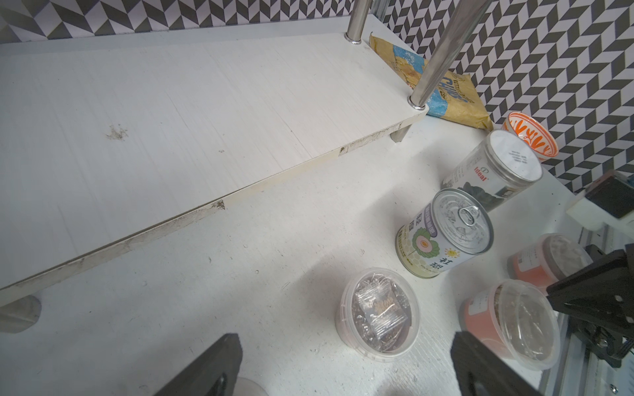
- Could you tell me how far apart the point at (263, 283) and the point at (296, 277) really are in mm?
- 34 mm
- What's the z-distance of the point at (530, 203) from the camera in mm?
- 424 mm
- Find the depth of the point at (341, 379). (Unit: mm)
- 208 mm
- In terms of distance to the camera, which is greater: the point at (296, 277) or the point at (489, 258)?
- the point at (489, 258)
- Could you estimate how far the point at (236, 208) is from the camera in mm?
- 256 mm
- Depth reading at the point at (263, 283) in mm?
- 227 mm
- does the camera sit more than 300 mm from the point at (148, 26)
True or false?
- true
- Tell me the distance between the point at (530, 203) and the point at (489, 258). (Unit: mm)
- 191 mm
